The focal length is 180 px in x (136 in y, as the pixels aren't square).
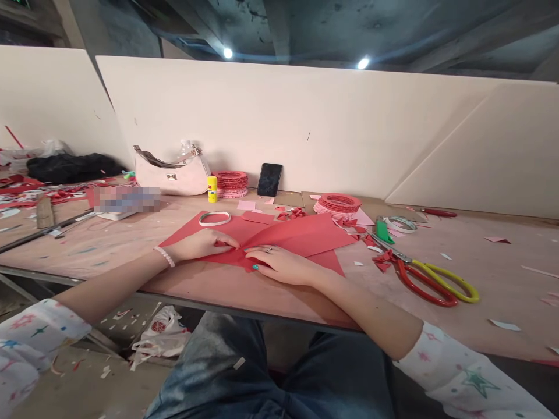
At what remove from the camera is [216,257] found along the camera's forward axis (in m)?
0.357

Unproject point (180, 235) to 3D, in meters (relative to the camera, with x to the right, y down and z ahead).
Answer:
(-0.231, 0.080, 0.404)

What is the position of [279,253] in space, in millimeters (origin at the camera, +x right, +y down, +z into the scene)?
(-2, 110, 344)

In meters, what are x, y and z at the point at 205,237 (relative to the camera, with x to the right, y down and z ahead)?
(-0.136, 0.069, 0.320)

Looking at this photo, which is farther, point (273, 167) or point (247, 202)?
point (273, 167)

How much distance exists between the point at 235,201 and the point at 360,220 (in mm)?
415

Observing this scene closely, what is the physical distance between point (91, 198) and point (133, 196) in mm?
162

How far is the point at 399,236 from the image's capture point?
0.555 m

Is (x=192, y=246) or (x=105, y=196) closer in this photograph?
(x=192, y=246)

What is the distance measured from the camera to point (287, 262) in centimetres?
32.3

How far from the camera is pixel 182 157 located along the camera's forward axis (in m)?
0.601

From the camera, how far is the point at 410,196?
0.779 meters

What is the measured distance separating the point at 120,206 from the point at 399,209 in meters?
0.936

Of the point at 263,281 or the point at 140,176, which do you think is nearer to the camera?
the point at 263,281

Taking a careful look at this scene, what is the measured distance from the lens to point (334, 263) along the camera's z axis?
400 mm

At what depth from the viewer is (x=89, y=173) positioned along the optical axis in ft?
2.048

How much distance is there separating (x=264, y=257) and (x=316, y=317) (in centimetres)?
13.7

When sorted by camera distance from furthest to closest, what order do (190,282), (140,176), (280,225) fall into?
1. (140,176)
2. (280,225)
3. (190,282)

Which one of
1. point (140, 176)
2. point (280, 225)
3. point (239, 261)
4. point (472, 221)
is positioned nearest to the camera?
point (239, 261)

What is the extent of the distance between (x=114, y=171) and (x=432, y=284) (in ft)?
3.756

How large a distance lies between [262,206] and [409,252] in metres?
0.427

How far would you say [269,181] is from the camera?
69.5 centimetres

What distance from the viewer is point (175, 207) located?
1.739 feet
